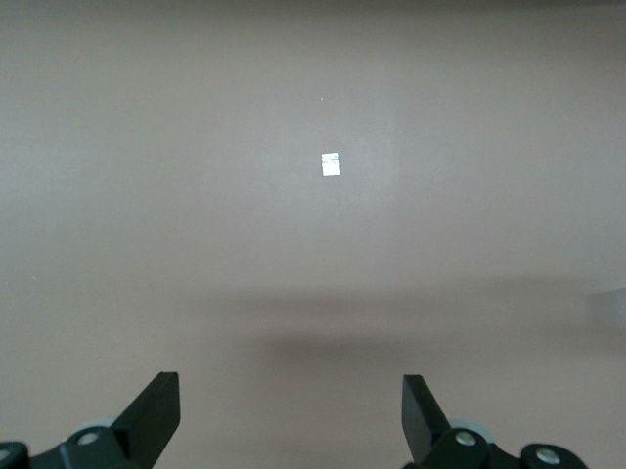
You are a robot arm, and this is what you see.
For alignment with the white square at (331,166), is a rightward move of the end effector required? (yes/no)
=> yes
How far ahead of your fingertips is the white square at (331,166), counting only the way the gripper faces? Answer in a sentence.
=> Along where the gripper points, the separation between its tips and the white square at (331,166) is 15.2 inches.
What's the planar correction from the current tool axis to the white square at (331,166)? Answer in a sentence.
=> Aligning the claw with the white square at (331,166) in the gripper's frame takes 1.2 inches right and 5.2 inches up.
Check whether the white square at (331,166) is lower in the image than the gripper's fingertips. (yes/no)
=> No.
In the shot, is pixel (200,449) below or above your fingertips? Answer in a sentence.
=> In the shot, pixel (200,449) is below the fingertips.
